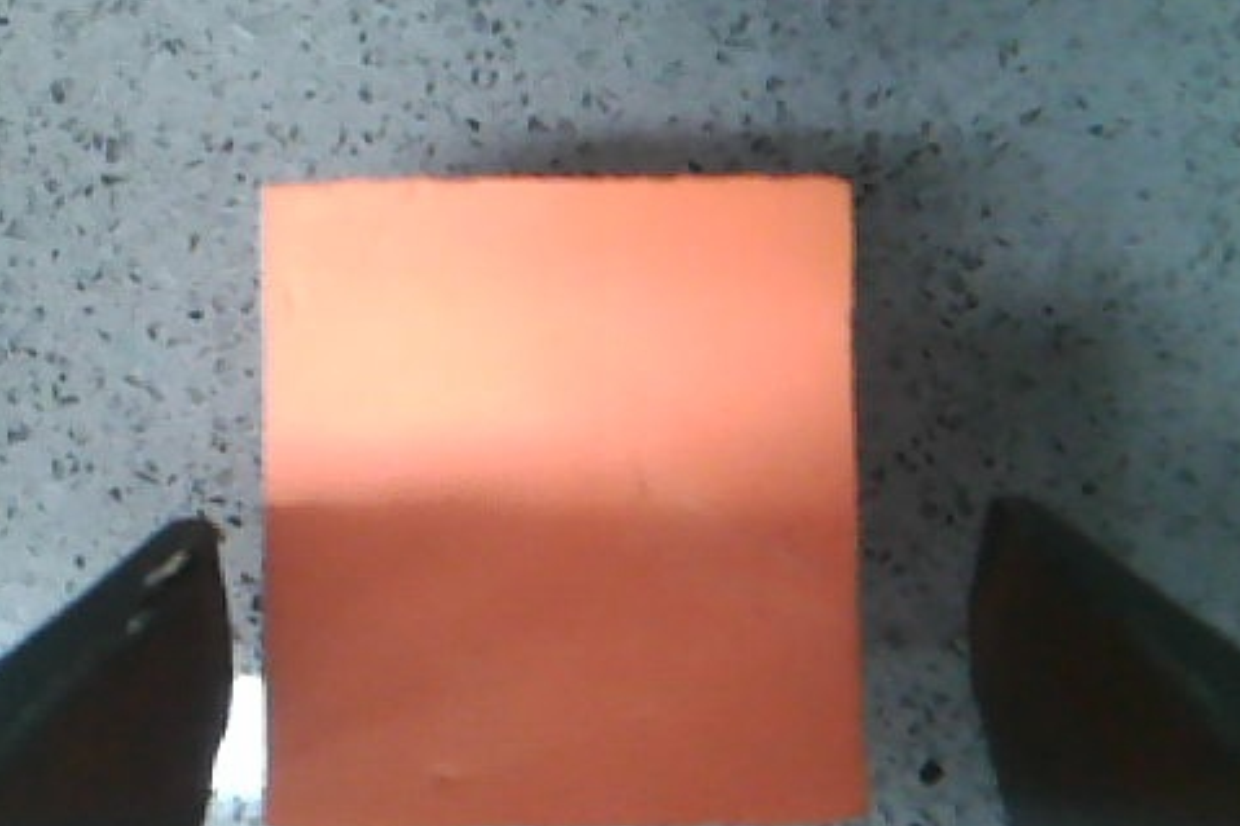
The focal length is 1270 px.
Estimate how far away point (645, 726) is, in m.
0.122
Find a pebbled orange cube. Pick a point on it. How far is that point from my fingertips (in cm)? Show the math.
Where the fingertips would meet: at (629, 607), depth ≈ 11.7 cm
Pebbled orange cube: at (563, 482), depth ≈ 12.4 cm
Forward = object depth - fingertip depth = 12.4 - 11.7 = 0.7 cm
Right of the fingertips ≈ -0.6 cm
Down from the fingertips ≈ -1.0 cm
Total distance = √(forward² + right² + down²) = √(0.7² + (-0.6)² + (-1.0)²) = 1.4 cm
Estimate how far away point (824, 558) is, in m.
0.124
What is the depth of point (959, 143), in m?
0.191
